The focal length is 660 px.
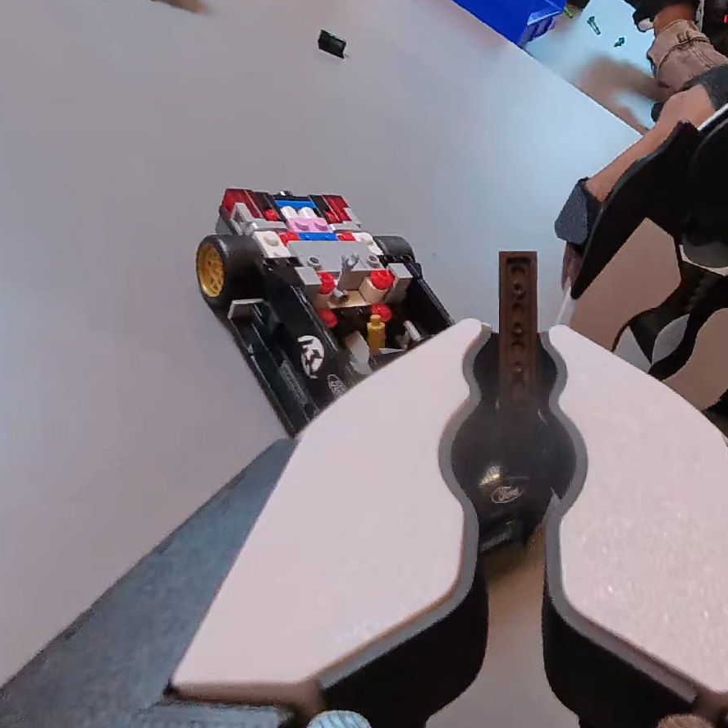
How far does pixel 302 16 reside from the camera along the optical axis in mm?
452

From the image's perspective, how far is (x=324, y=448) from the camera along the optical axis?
9.6 cm

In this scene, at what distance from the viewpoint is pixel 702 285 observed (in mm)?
238

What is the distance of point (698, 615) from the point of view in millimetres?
63

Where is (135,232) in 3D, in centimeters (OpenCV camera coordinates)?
(-7.5, -4.5, 25.9)

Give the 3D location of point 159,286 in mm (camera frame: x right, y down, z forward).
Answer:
(-63, -26, 245)

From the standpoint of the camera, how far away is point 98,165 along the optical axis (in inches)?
10.86

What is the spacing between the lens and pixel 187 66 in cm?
34.9

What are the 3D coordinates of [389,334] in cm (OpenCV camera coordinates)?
(1.3, -1.1, 26.3)

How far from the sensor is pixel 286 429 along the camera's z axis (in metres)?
0.221

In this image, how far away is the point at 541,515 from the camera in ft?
0.717

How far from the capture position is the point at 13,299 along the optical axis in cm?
22.1
